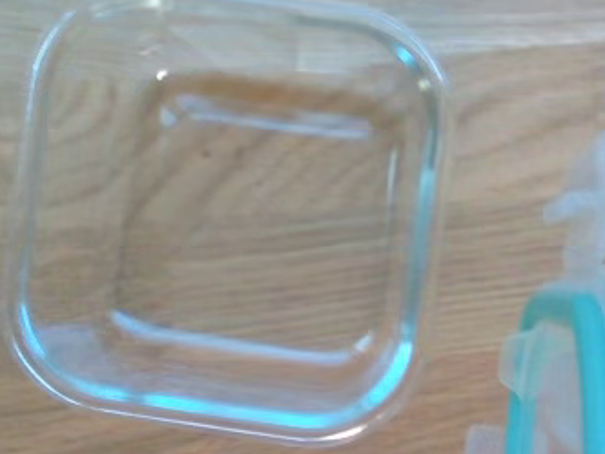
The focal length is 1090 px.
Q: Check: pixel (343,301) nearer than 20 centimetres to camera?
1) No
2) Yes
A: 1
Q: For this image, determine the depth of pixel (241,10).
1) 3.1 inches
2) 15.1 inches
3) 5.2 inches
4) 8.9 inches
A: 2
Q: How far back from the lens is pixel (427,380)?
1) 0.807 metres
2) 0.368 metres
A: 2
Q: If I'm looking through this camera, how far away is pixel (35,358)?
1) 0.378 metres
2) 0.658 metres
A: 1
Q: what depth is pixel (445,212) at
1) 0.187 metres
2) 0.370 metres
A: 2
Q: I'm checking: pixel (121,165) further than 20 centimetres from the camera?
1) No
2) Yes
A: 2
